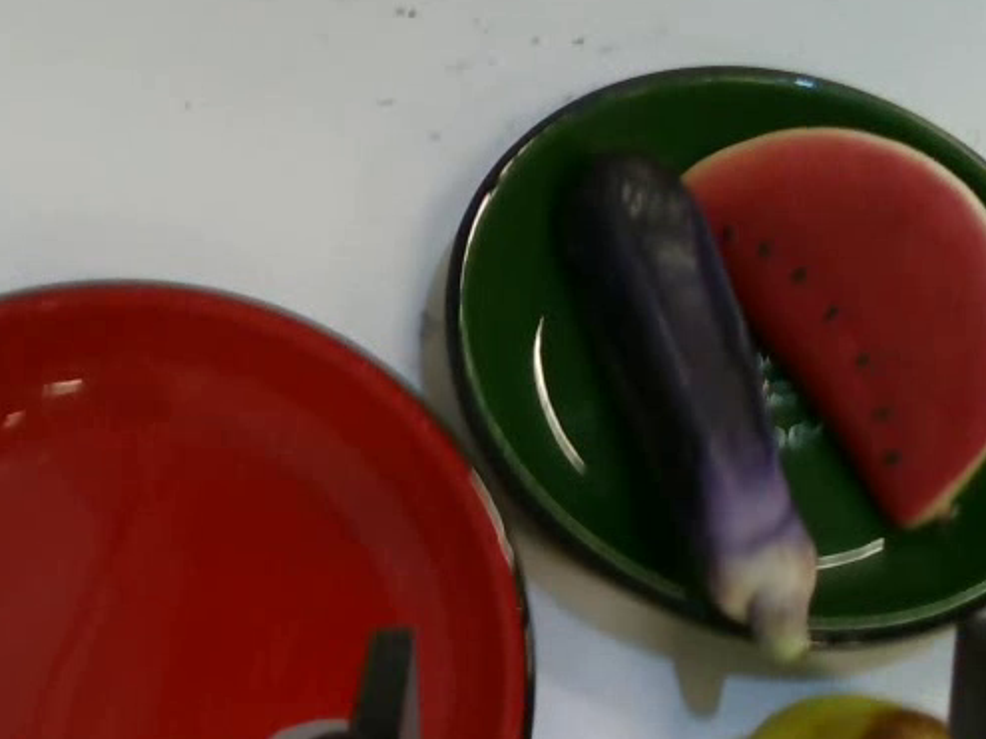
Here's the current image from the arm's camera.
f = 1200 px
Query: How wide is the eggplant, so I know how far to open the claw?
Result: approximately 43 millimetres
Query: Tell me the distance from the viewpoint to the watermelon slice.
Result: approximately 412 millimetres
Query: Let me know the depth of the eggplant.
Result: approximately 409 millimetres
Query: Tell me the distance between the camera and the green plate.
Result: approximately 422 millimetres
